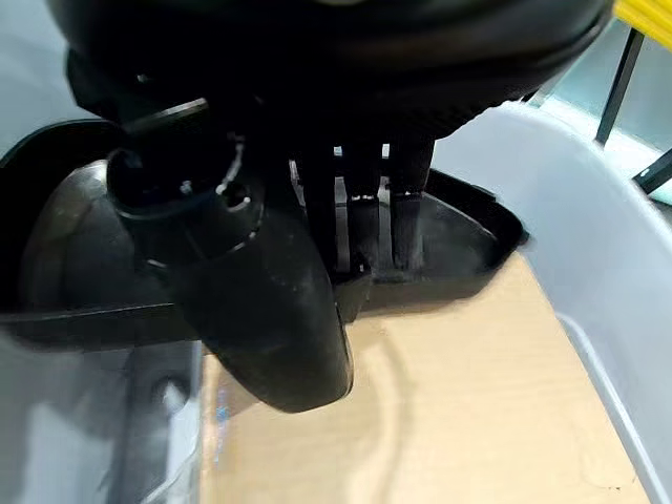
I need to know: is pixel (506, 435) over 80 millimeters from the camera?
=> yes
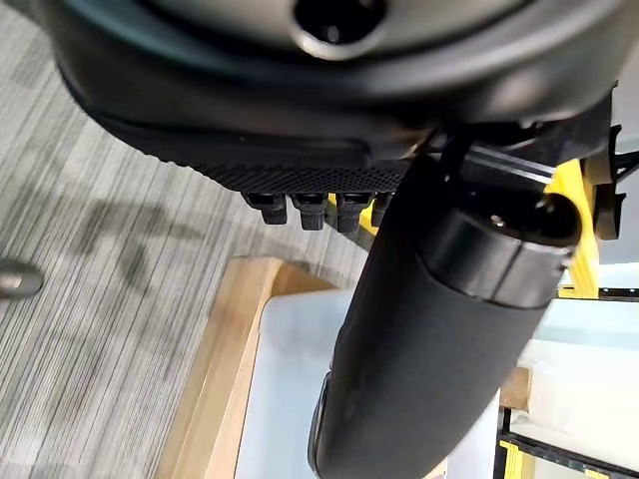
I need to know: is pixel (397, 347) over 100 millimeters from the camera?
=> no
